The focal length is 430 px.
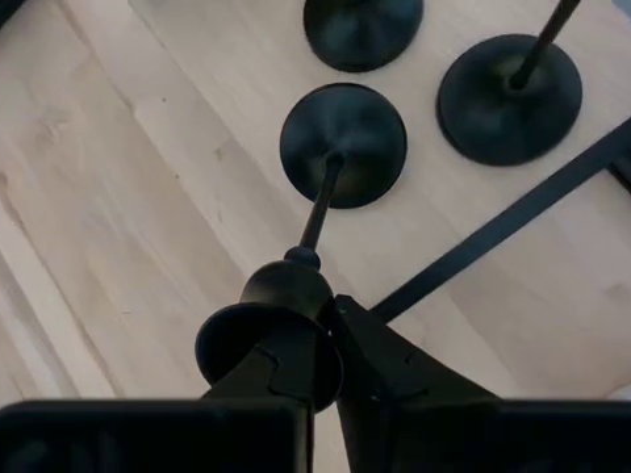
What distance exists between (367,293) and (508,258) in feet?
0.603

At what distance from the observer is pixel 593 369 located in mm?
357

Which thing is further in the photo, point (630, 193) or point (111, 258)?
point (111, 258)

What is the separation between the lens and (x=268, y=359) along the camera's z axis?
69 mm

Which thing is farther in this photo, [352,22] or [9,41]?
[9,41]

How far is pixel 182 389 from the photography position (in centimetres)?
42.5

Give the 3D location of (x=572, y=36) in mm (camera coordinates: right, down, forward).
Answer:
(133, -104, 231)

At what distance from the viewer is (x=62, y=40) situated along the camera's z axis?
0.469m

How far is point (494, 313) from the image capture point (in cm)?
37.3

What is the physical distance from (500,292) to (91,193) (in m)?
0.427

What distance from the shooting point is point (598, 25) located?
0.229m

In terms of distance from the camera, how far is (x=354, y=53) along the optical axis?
0.243 m

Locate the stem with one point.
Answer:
[313, 216]

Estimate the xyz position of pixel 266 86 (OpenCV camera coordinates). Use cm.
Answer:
(-3.1, -9.4, 26.4)

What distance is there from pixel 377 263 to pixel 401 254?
0.046ft

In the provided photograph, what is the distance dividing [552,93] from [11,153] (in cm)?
55.1

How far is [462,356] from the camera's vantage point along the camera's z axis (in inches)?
14.81

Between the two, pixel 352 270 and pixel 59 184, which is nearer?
pixel 352 270
